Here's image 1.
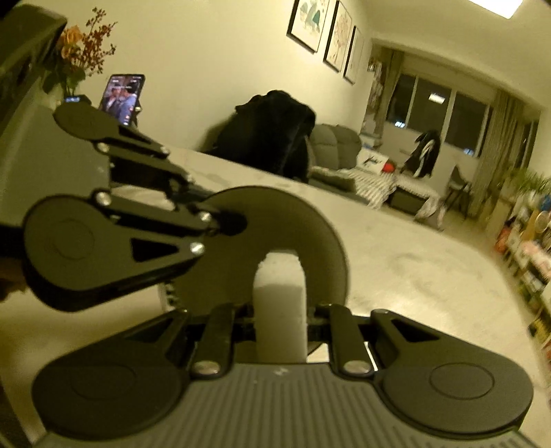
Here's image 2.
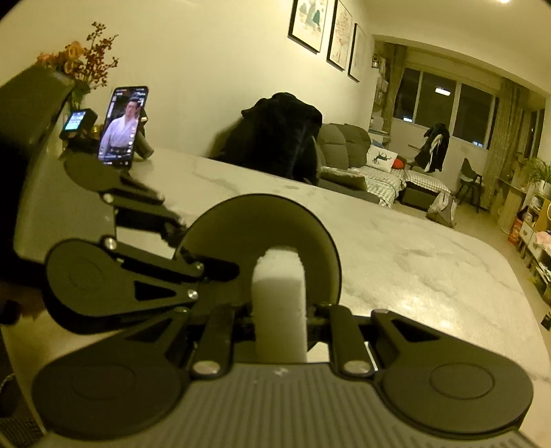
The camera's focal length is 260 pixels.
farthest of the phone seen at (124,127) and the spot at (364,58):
the spot at (364,58)
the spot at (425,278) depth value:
0.3 m
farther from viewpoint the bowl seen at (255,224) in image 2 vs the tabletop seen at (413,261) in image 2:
the tabletop
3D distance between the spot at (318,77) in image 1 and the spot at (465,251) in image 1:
2.3 m
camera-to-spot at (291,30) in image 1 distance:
1.4 m
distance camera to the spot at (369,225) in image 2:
0.4 m
